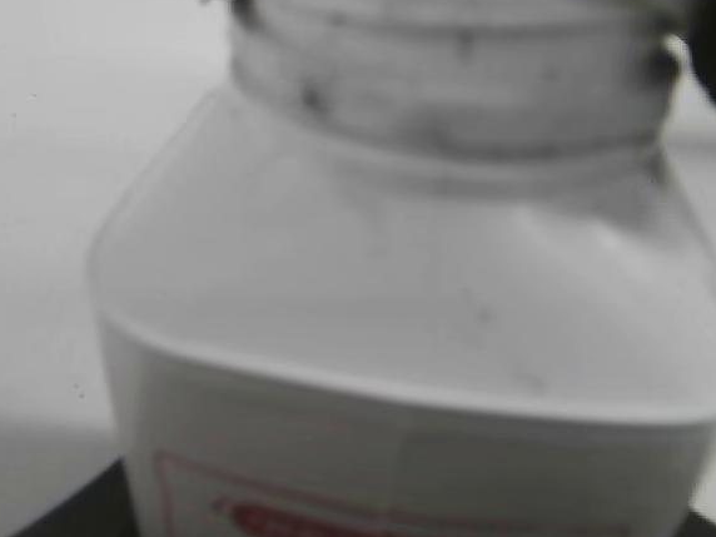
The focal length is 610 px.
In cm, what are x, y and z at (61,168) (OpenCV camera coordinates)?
(-10.4, -3.5, 21.5)

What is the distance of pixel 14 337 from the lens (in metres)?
0.152

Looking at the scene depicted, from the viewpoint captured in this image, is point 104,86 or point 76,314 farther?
point 104,86

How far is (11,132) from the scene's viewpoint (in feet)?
0.752

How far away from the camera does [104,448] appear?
0.430ft

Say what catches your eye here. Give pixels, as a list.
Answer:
- bottle (409,377)

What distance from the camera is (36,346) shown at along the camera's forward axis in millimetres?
151

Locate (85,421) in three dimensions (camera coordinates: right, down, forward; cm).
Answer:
(-5.9, 3.3, 13.6)

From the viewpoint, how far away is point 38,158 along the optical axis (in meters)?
0.217

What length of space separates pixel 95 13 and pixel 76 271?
8.63 inches

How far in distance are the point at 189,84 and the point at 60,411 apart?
0.188m

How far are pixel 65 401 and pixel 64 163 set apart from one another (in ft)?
0.360

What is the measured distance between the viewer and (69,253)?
0.589 feet

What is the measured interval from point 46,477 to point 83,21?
0.271 metres

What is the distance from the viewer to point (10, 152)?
218 mm

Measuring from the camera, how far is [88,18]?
323 millimetres
